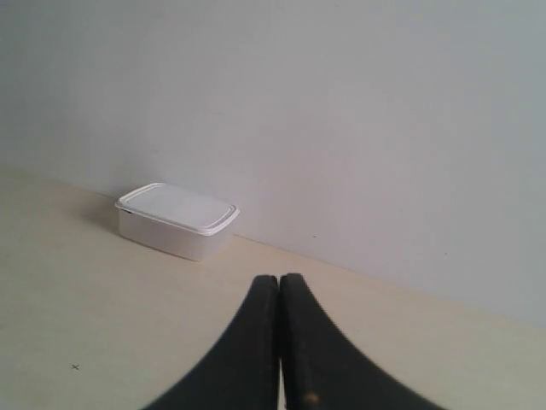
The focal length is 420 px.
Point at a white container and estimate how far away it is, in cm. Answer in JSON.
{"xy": [177, 221], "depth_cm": 67.9}
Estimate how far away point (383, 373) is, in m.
0.071
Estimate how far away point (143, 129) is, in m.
0.785
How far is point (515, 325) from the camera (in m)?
0.681
